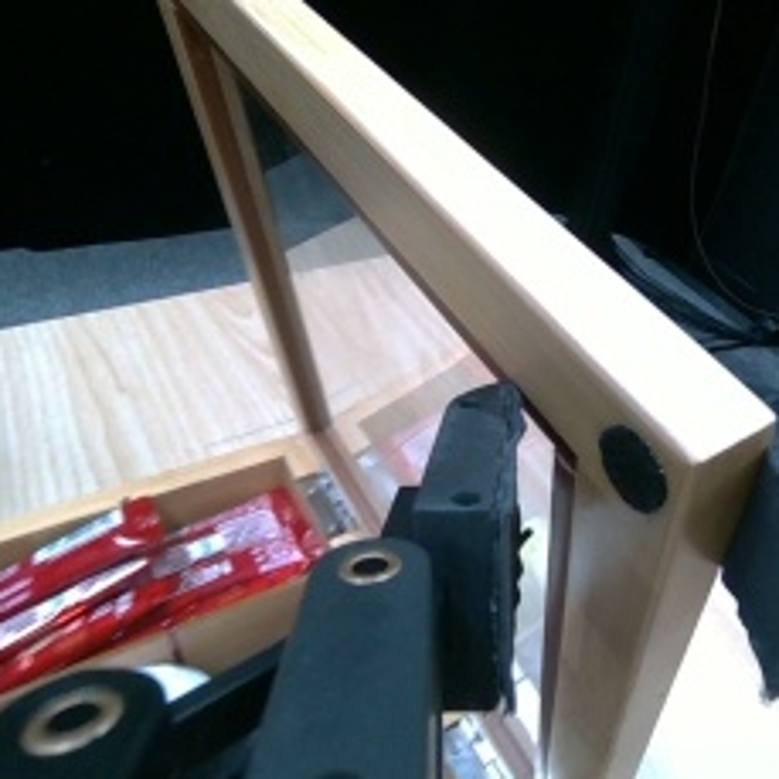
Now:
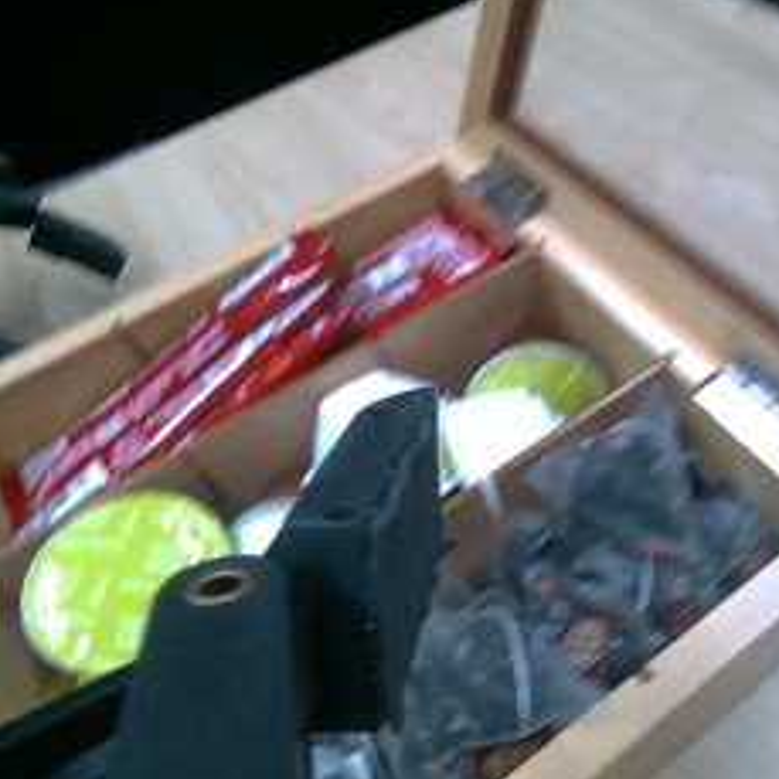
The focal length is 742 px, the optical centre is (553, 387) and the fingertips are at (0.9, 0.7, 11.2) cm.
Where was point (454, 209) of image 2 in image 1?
[284, 494]
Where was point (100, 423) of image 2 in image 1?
out of view
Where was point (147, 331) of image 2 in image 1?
out of view
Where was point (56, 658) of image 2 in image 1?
out of view
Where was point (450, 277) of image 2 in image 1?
[265, 565]
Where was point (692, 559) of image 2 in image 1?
out of view
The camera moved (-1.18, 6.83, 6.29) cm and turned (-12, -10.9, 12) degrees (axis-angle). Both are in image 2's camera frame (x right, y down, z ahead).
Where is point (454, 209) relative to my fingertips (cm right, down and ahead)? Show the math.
Same point in image 1: (284, 494)
Lens distortion: small
With the camera's turn undone = (284, 494) rotated by (12, 10.9, -12) degrees = (447, 373)
Shift in y = 373 - 209 = 164 px
Pixels from centre = 373 - 387 = -14 px
Depth = (focal length * move down - pixels from centre * move ahead) / shift = (742 * 6.83 - (-14) * 6.29) / 164 = (5067.86 - (-88.06)) / 164 = 5155.92 / 164 = 31.4 cm
Right of the camera = (x - centre x) * depth / focal length = (454 - 553) * 31.4 / 742 = -4.2 cm
Down from the camera = (y - centre y) * depth / focal length = (209 - 387) * 31.4 / 742 = -7.5 cm
From the fingertips = (right, down, depth) - fingertips = (-4.2, -7.5, 31.4) - (0.9, 0.7, 11.2) = (-5.1, -8.2, 20.2) cm
Between the fingers? no
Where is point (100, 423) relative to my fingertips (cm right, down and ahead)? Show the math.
Same point in image 1: out of view, so can't triangulate
Depth ~ 26.3 cm
Right of the camera = (x - centre x) * depth / focal length = (100 - 553) * 26.3 / 742 = -16.1 cm
Down from the camera = (y - centre y) * depth / focal length = (423 - 387) * 26.3 / 742 = 1.3 cm
From the fingertips = (right, down, depth) - fingertips = (-16.1, 1.3, 26.3) - (0.9, 0.7, 11.2) = (-17.0, 0.6, 15.1) cm
Between the fingers? no
